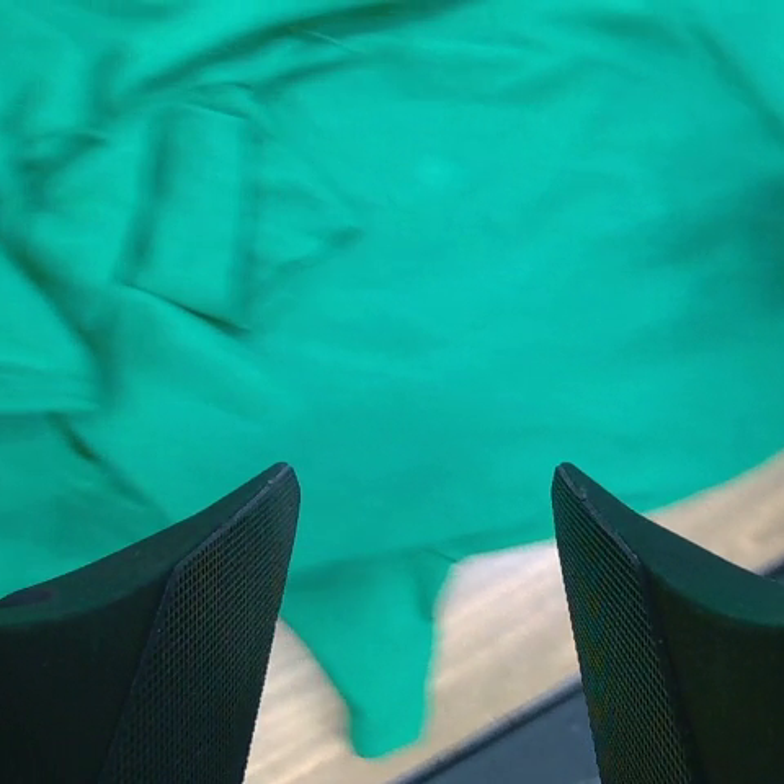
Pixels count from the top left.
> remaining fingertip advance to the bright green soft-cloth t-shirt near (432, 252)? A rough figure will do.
16 centimeters from the fingertips.
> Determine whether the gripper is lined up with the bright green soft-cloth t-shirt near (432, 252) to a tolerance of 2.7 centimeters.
no
